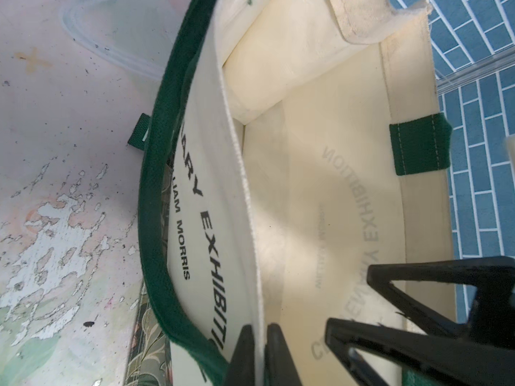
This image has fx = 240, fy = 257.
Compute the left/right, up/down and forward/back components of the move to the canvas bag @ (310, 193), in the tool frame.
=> 47 mm right, 33 mm down, 154 mm forward
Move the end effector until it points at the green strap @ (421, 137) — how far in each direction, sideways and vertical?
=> 117 mm right, 35 mm up
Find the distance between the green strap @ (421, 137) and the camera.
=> Around 180 mm
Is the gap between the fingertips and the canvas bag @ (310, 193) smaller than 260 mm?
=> Yep
